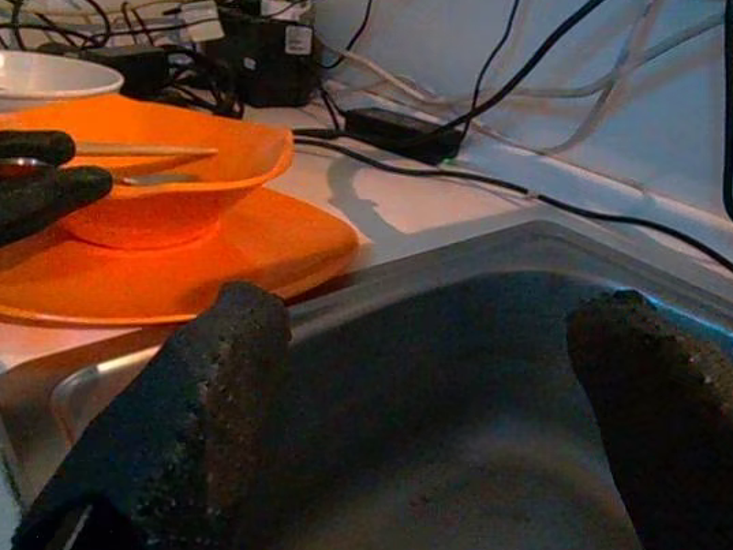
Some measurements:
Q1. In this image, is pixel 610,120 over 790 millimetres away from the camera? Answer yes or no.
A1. no

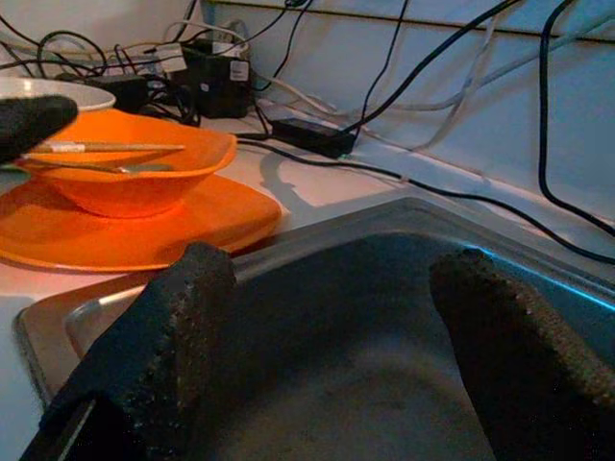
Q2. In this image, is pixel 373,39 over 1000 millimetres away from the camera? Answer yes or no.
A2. no

